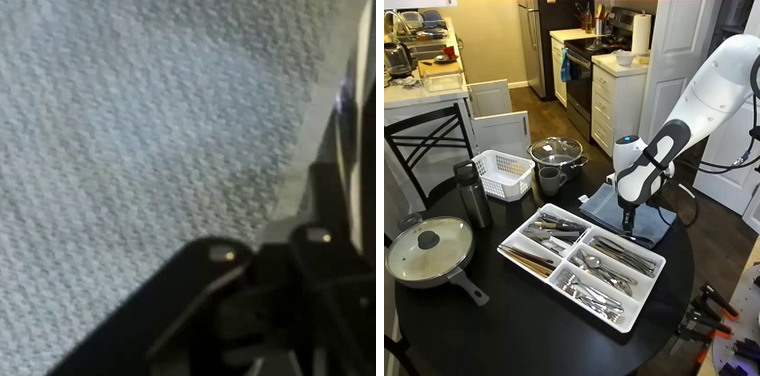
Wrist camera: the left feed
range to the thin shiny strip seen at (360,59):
19.2 cm
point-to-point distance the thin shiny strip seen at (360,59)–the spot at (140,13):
6.8 cm
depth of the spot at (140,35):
19.8 cm
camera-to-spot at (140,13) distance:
19.6 cm
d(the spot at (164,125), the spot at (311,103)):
4.6 cm
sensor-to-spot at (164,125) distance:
20.5 cm
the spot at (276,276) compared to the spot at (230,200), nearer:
the spot at (276,276)
